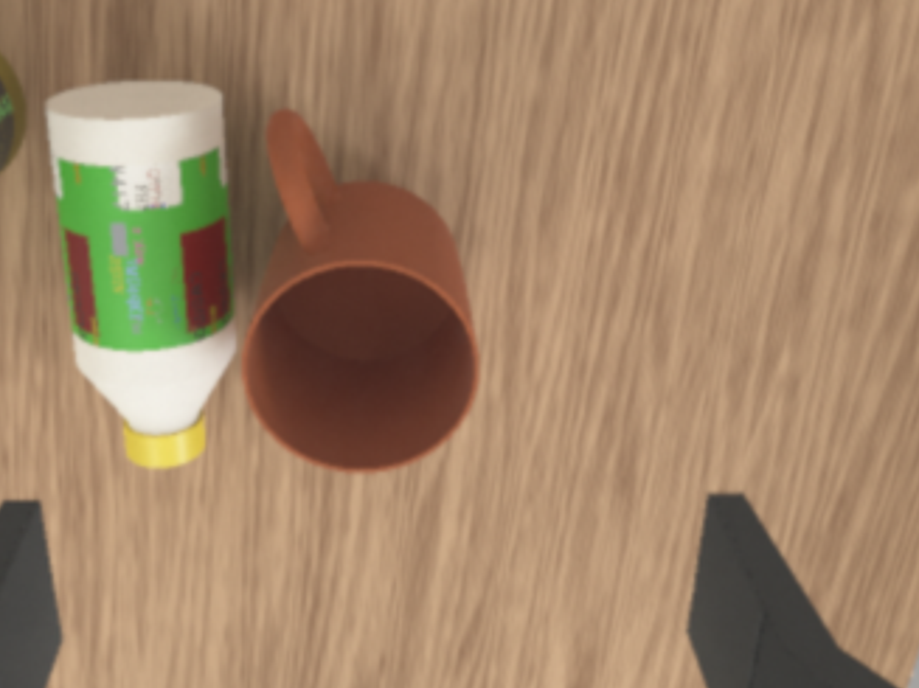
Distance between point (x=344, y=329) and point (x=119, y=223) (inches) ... 4 in
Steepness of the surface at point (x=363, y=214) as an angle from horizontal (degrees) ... 89 degrees
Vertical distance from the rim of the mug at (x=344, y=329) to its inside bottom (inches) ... 3 in
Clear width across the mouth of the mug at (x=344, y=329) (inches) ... 3 in
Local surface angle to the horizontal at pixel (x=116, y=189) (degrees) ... 3 degrees
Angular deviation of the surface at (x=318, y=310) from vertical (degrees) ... 90 degrees
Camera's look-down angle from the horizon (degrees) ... 64 degrees
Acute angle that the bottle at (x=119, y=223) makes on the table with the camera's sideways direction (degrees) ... 89 degrees
